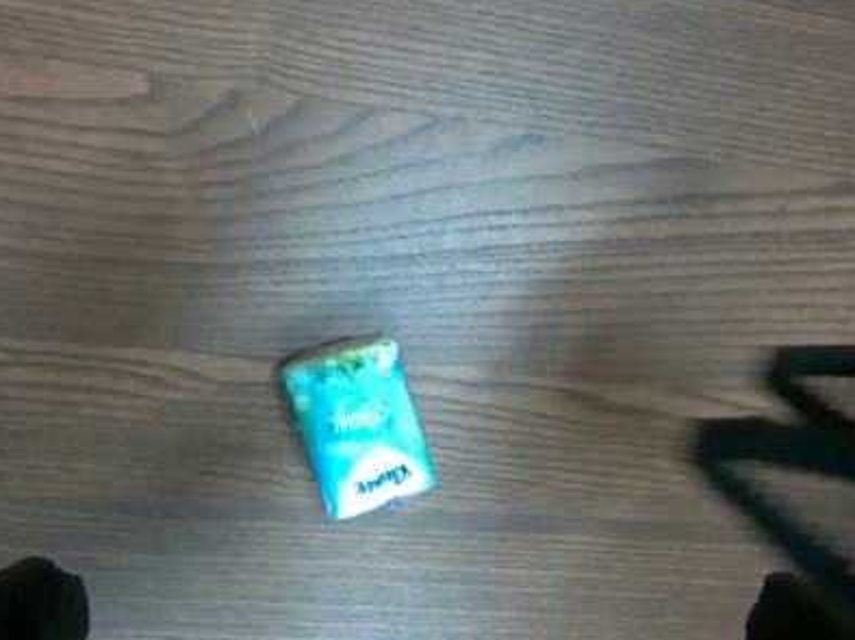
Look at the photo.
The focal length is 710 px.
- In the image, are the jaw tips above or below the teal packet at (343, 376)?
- below
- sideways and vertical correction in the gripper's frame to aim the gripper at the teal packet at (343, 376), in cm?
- left: 3.0 cm, down: 7.3 cm
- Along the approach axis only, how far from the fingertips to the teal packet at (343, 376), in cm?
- 20.3 cm
